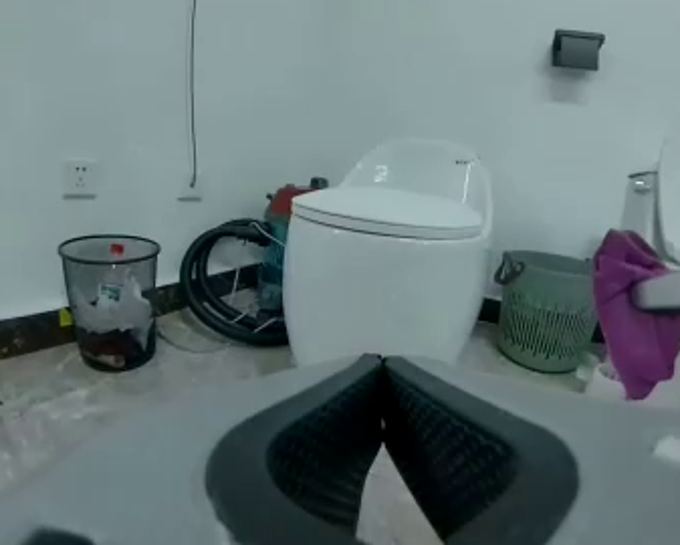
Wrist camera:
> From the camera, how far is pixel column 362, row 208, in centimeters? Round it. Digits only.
45
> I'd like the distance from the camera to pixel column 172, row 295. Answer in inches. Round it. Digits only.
37
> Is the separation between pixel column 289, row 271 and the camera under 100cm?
yep
